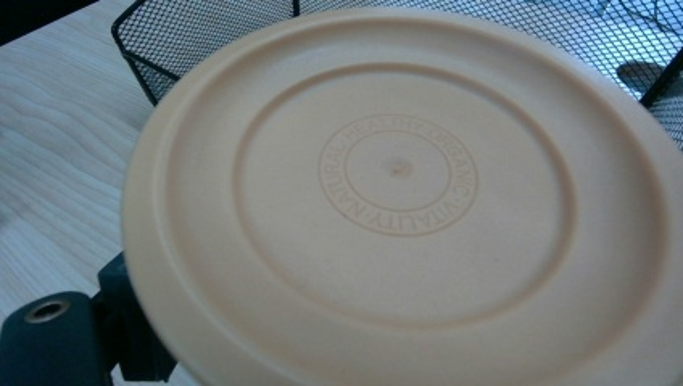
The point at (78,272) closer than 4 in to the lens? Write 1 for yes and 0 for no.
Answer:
0
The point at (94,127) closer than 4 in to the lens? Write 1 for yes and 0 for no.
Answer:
0
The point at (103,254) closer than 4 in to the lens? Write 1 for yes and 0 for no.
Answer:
0
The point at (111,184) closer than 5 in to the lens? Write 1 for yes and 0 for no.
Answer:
0
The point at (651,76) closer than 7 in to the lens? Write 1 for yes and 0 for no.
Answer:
0
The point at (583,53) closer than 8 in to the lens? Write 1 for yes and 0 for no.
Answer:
0
